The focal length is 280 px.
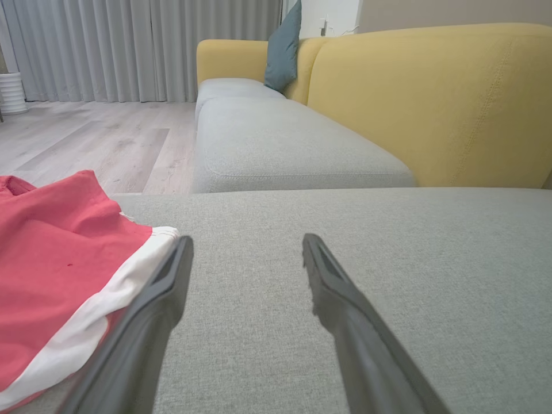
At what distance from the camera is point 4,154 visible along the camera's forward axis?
1513mm

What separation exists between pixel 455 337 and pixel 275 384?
15.9 cm

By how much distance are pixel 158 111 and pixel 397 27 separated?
7.739ft

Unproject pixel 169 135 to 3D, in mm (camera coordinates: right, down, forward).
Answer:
(-814, -548, 2090)

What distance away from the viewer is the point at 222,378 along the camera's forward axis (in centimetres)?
19.1

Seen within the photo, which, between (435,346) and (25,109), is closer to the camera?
(435,346)

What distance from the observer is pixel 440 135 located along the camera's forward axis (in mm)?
735

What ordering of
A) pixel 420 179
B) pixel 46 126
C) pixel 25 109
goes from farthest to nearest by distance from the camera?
pixel 25 109 → pixel 46 126 → pixel 420 179

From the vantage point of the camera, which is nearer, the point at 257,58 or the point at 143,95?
the point at 257,58

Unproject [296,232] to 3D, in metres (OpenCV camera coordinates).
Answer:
(0.025, 0.032, 0.357)

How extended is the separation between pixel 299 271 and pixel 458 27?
82.6 cm

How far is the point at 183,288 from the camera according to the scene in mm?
84

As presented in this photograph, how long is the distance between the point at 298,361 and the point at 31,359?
7.14 inches

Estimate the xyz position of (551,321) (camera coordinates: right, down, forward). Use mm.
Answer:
(253, 105, 266)

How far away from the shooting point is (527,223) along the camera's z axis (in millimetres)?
431

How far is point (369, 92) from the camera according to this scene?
3.409 feet

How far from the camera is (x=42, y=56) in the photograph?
2.871 m

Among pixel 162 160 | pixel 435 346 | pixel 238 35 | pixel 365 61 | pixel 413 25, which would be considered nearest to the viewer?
pixel 435 346

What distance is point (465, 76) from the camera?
0.673 metres

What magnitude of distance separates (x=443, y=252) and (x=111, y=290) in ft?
1.155

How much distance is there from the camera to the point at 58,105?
113.37 inches

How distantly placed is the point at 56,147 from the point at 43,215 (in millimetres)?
1959

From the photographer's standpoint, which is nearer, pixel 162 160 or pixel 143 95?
pixel 162 160
